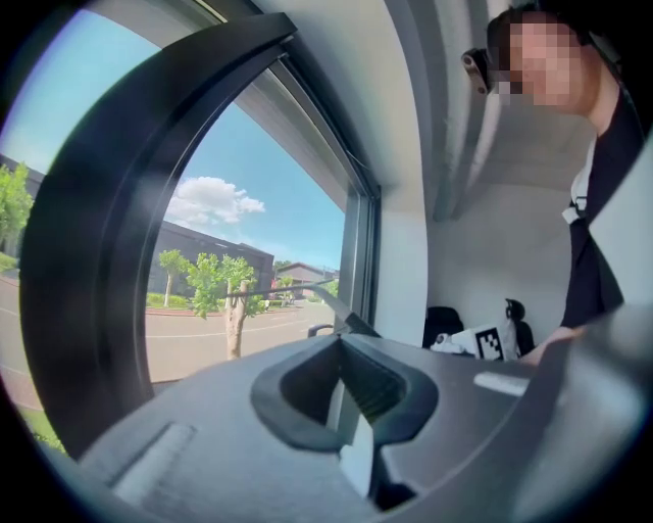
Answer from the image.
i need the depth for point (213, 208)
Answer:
Judging by eye, point (213, 208) is 0.294 m from the camera.
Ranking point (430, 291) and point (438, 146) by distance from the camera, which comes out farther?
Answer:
As for point (430, 291) and point (438, 146), the farther away is point (430, 291).
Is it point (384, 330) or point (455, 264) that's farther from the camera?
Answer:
Of point (384, 330) and point (455, 264), the more remote from the camera is point (455, 264).
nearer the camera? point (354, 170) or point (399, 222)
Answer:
Looking at point (354, 170) and point (399, 222), the camera sits closer to point (354, 170).
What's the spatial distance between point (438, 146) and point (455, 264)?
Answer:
The actual distance between point (438, 146) and point (455, 264) is close to 1.249 m.
